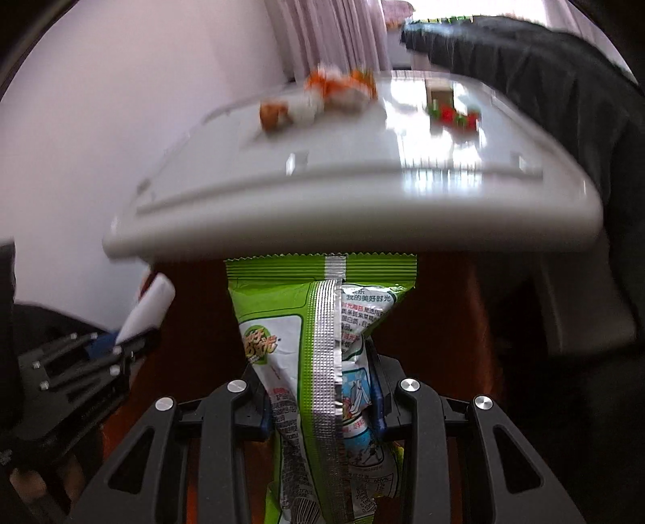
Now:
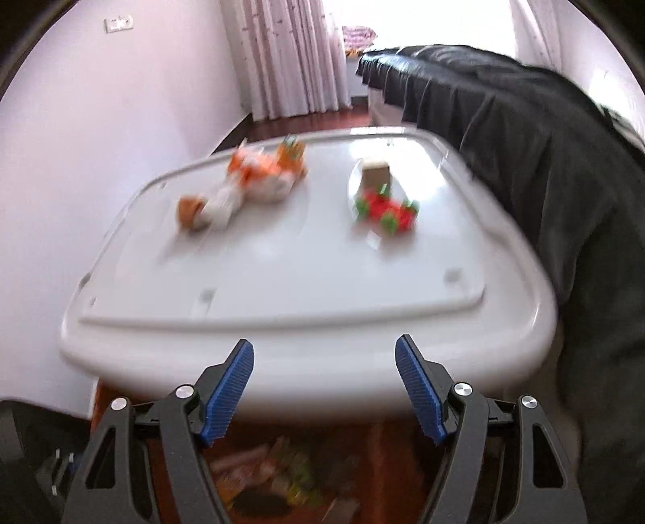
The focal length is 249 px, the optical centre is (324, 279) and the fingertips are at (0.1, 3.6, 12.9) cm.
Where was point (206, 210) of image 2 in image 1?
[292, 109]
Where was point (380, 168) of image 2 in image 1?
[446, 91]
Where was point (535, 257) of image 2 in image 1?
[577, 163]
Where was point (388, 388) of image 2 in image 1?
[489, 210]
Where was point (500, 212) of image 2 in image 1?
[544, 132]
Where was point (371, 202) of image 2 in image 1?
[442, 108]
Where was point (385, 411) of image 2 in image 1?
[487, 237]
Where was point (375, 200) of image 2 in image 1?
[445, 108]
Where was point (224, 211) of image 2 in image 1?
[309, 110]
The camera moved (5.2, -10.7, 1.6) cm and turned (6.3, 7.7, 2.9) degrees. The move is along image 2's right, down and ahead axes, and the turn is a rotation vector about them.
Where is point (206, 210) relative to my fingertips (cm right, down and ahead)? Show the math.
Same point in image 1: (292, 109)
Lens distortion: too large to triangulate
Depth: about 25.8 cm
Right of the camera: about -13.8 cm
Down from the camera: about -8.0 cm
Offset = (right, down, depth) - fingertips = (-13.8, -8.0, 25.8) - (0.1, 3.6, 12.9) = (-13.9, -11.6, 12.9) cm
Would closing now pinch that exact spot? no
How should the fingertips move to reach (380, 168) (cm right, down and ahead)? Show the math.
Same point in image 1: (446, 91)
Lens distortion: too large to triangulate
Depth: about 26.8 cm
Right of the camera: about 6.6 cm
Down from the camera: about -13.2 cm
Offset = (right, down, depth) - fingertips = (6.6, -13.2, 26.8) - (0.1, 3.6, 12.9) = (6.5, -16.8, 13.9) cm
Would closing now pinch that exact spot? no
